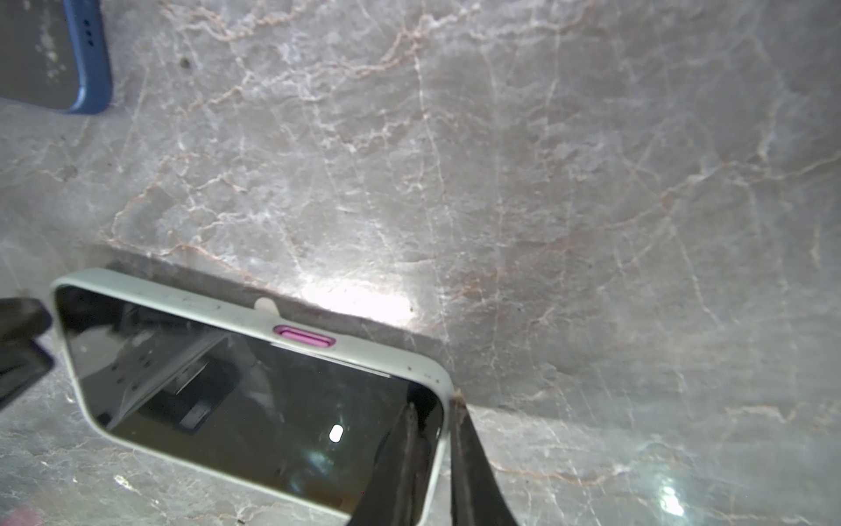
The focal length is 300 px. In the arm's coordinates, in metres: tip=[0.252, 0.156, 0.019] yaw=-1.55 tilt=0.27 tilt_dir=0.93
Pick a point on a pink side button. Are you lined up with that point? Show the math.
Pink side button: pixel (303, 336)
Where the gripper would land: (429, 418)
Offset right in the picture ≈ -0.044 m
Offset up in the picture ≈ 0.022 m
Picture right, in the arm's axes = (cos(yaw), sin(yaw)) = (cos(-1.55), sin(-1.55)) = (0.021, -1.000)
Picture up, in the arm's axes = (-sin(yaw), cos(yaw)) = (1.000, 0.021)
Move = offset right × picture right + offset up × picture up = -0.044 × (0.021, -1.000) + 0.022 × (1.000, 0.021) = (0.021, 0.044) m
Target = tip + move = (0.252, 0.156) + (0.021, 0.044) = (0.273, 0.200) m
Distance to move = √(0.021² + 0.044²) = 0.049 m
Lined up (within 0.02 m)? 0.049 ≥ 0.02, so no
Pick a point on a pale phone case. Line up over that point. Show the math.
Pale phone case: pixel (182, 299)
Where the gripper would land: (429, 418)
Offset right in the picture ≈ -0.087 m
Offset up in the picture ≈ 0.032 m
Picture right, in the arm's axes = (cos(yaw), sin(yaw)) = (cos(-1.55), sin(-1.55)) = (0.021, -1.000)
Picture up, in the arm's axes = (-sin(yaw), cos(yaw)) = (1.000, 0.021)
Move = offset right × picture right + offset up × picture up = -0.087 × (0.021, -1.000) + 0.032 × (1.000, 0.021) = (0.030, 0.088) m
Target = tip + move = (0.252, 0.156) + (0.030, 0.088) = (0.282, 0.244) m
Distance to move = √(0.030² + 0.088²) = 0.093 m
Lined up before moving (within 0.02 m)? 0.093 ≥ 0.02, so no
